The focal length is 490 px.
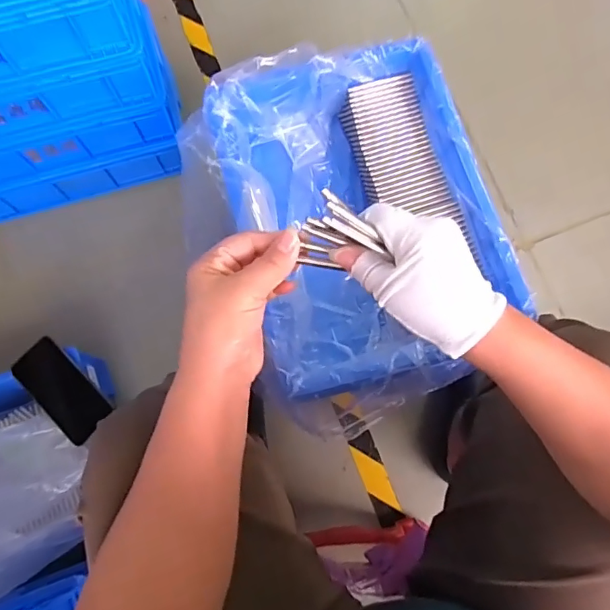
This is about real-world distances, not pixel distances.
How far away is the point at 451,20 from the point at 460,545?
1678 millimetres

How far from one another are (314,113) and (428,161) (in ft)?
0.594

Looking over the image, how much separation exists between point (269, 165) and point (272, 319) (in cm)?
28.2

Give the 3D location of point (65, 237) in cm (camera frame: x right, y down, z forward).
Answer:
(-45.3, -12.8, 92.2)

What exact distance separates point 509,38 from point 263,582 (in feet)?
5.307

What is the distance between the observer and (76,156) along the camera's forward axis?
0.812 meters

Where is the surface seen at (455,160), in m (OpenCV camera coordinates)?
(0.189, -0.182, 0.616)

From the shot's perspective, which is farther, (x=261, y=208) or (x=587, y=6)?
(x=587, y=6)

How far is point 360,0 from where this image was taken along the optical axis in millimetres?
1023

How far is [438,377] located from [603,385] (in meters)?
0.228

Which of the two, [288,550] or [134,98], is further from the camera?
[134,98]

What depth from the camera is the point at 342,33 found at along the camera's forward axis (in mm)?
1045

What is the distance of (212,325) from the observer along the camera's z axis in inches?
12.60

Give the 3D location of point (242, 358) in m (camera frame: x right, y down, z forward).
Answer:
(-0.042, 0.036, 0.331)

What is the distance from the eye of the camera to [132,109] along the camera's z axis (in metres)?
0.750

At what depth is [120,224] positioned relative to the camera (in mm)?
944

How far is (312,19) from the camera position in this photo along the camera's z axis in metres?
1.029

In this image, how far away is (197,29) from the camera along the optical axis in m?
1.002

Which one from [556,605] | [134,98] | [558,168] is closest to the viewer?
[556,605]

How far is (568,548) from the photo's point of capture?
0.389 meters

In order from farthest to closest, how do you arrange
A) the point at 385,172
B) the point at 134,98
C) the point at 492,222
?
the point at 134,98, the point at 385,172, the point at 492,222

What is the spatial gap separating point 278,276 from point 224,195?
0.279m

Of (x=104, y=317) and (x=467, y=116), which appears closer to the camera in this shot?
(x=104, y=317)
